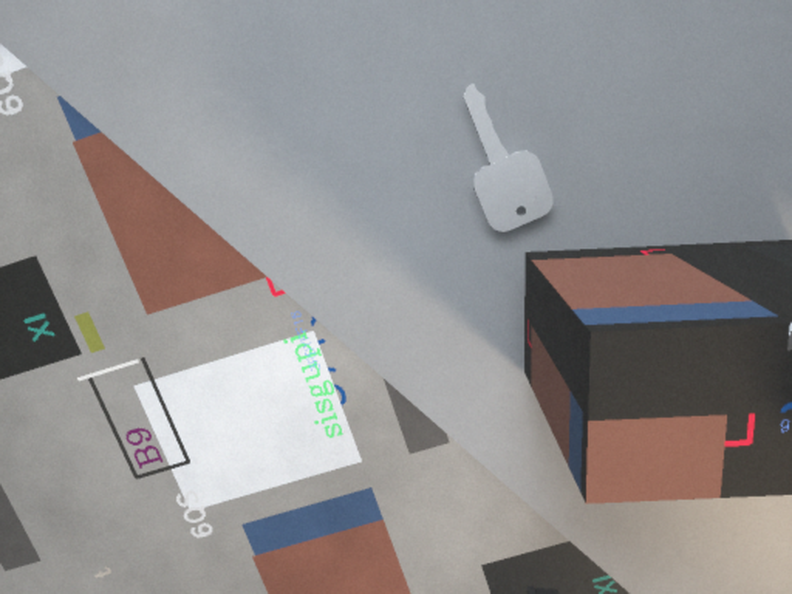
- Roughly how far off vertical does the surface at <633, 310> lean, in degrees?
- 0°.
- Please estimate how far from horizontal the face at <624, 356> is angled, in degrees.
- 0°.
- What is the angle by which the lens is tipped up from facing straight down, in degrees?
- 16°.
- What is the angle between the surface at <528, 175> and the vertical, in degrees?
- 90°.
